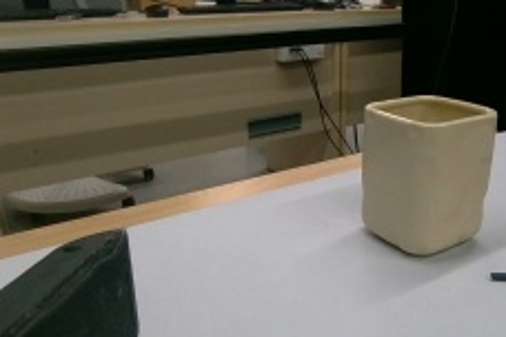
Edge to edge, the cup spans 9.9 cm.
